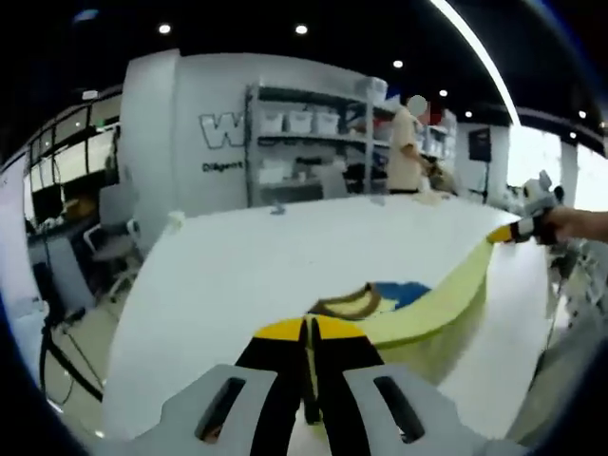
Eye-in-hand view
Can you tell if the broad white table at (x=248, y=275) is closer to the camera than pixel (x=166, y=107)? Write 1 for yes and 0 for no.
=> 1
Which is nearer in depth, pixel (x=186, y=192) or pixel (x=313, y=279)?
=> pixel (x=313, y=279)
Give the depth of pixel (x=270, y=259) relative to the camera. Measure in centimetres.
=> 53.7cm
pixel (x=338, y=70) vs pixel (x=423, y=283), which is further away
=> pixel (x=338, y=70)
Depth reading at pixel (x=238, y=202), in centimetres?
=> 257.2cm
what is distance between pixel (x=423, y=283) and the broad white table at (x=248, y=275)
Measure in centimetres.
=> 42.1cm
